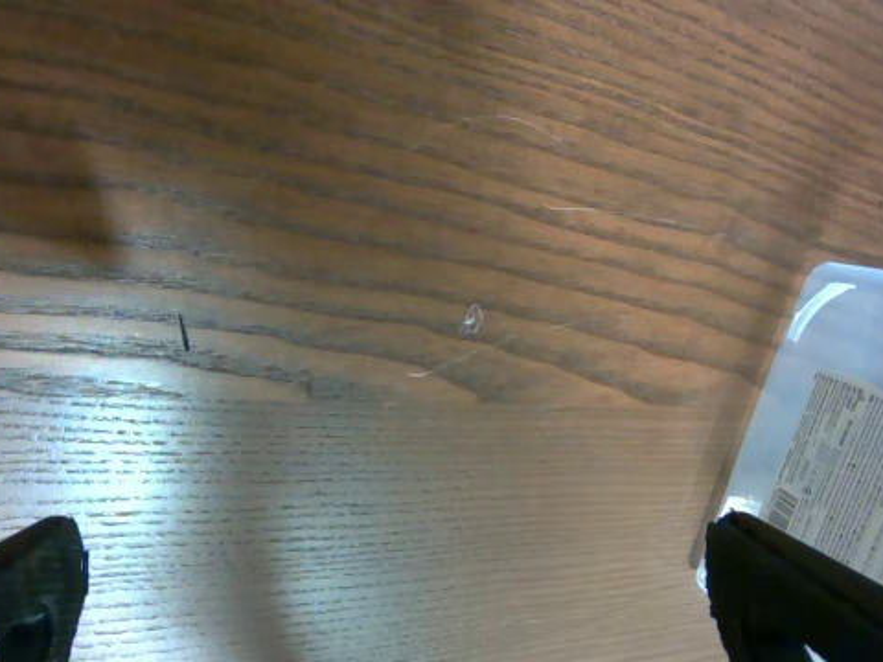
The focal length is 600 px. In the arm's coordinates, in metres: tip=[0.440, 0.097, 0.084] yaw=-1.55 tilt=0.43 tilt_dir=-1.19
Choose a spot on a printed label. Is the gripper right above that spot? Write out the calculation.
Printed label: pixel (882, 467)
Going straight down, the gripper lands at: (293, 356)
Gap right in the image: about 0.192 m
Gap up in the image: about -0.047 m
Image right, in the arm's axes = (cos(yaw), sin(yaw)) = (cos(-1.55), sin(-1.55)) = (0.021, -1.000)
Image up, in the arm's axes = (-sin(yaw), cos(yaw)) = (1.000, 0.021)
Move = gap right * image right + gap up * image up = 0.192 * (0.021, -1.000) + (-0.047) * (1.000, 0.021) = (-0.043, -0.193) m
New position = tip + move = (0.440, 0.097) + (-0.043, -0.193) = (0.397, -0.096) m
Length of the move = sqrt((-0.043)^2 + (-0.193)^2) = 0.198 m
Lined up (within 0.02 m)? 0.198 >= 0.02, so no
